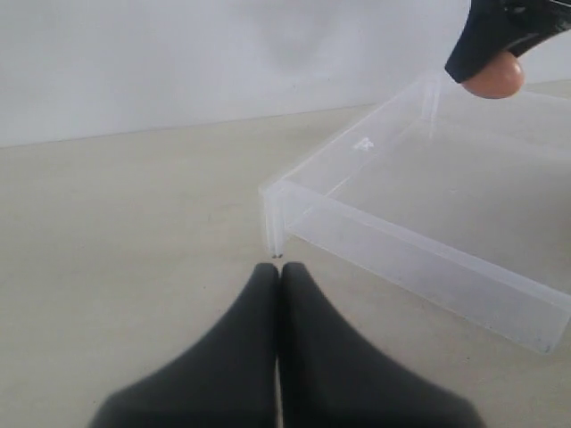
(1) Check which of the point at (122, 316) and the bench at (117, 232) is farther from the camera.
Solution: The bench at (117, 232)
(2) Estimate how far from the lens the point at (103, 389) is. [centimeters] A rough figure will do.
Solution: ~26 cm
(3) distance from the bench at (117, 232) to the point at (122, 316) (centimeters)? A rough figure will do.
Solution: ~10 cm
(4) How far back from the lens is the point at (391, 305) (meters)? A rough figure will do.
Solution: ~0.30 m
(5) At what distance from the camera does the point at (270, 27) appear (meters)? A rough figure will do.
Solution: ~0.50 m
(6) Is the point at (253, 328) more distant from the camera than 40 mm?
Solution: Yep
